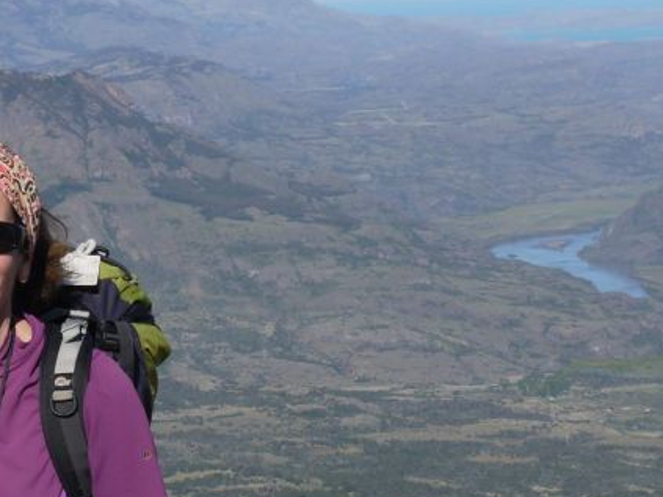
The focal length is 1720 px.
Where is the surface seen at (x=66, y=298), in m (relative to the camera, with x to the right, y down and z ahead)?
(-1.03, 0.20, 6.68)

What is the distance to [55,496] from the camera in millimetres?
6111

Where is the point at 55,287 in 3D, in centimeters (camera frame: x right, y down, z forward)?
(-106, 15, 659)

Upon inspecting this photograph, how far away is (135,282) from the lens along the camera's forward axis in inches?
276

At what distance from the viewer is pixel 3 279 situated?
20.6 feet

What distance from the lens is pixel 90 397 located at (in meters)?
6.11

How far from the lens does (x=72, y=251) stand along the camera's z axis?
22.4 feet

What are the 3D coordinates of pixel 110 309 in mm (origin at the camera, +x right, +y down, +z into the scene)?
(-865, 239, 6725)

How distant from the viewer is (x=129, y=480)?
239 inches

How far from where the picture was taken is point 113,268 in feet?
23.1

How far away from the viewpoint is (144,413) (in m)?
6.39

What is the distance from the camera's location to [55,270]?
6.59 metres
